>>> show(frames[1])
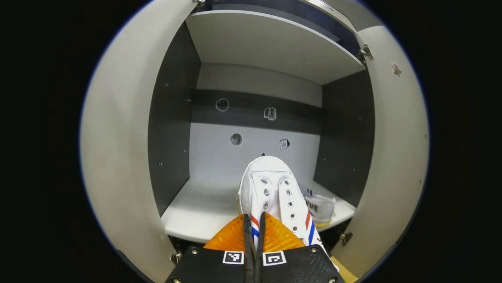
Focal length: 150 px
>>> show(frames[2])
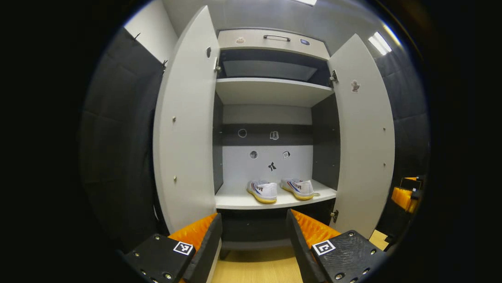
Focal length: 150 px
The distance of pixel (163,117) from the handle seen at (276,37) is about 58.6 centimetres.
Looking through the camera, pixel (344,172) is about 46.6 centimetres away.
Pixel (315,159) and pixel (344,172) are 25.1 centimetres apart.
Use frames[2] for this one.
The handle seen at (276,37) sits 46.8 centimetres from the camera.
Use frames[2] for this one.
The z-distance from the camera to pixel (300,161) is 74.6 centimetres.
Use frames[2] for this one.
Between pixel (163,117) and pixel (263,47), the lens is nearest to pixel (163,117).
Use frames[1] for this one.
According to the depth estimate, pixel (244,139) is 31.9 centimetres from the camera.
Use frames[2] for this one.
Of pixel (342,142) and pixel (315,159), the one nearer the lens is pixel (342,142).
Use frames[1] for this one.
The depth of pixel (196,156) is 30.1 centimetres.
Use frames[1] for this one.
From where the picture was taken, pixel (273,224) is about 10.3 centimetres away.
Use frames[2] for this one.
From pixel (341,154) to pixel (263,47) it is 55.9 centimetres.
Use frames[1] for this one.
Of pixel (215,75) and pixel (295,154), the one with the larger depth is pixel (295,154).
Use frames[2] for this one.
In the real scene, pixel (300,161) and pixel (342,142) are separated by 30.2 centimetres, point to point.
